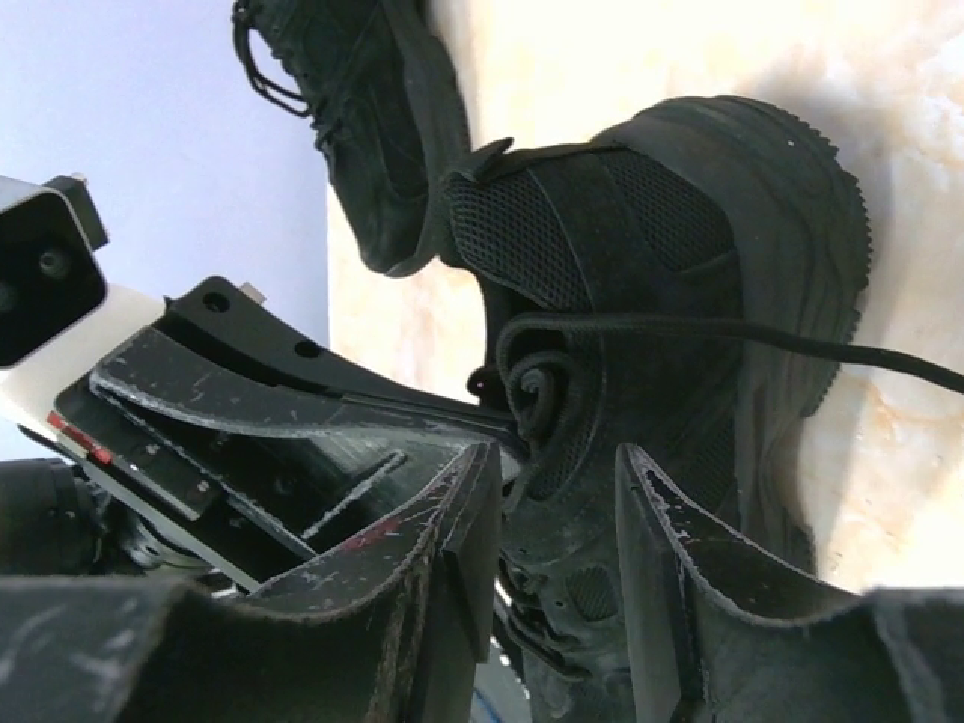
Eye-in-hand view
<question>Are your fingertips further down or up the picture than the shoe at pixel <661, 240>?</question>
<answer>down</answer>
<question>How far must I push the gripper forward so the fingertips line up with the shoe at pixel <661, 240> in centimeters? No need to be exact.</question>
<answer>5 cm</answer>
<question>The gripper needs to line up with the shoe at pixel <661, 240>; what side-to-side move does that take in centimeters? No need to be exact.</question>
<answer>3 cm to the right</answer>
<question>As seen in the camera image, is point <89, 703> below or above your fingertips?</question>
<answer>below</answer>
